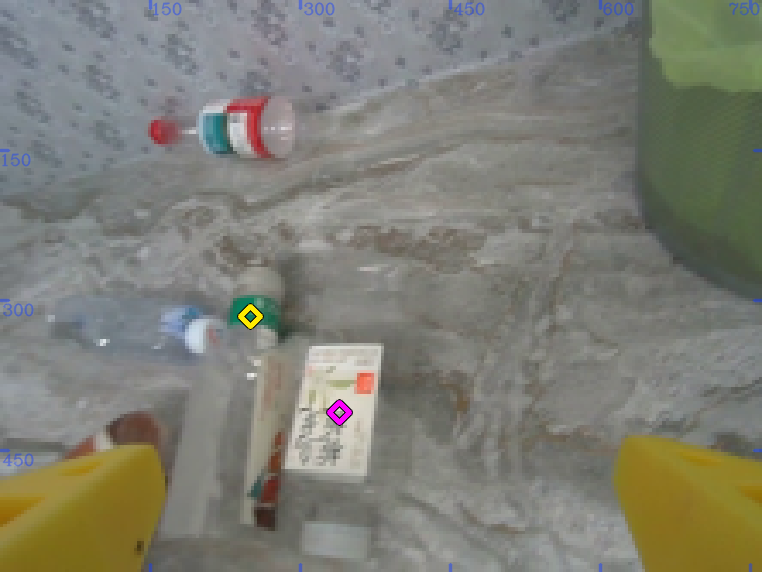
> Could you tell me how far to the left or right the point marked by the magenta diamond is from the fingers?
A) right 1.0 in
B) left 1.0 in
B)
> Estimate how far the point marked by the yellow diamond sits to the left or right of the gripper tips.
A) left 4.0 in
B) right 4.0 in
A)
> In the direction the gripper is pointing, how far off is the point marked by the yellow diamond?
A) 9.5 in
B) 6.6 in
A)
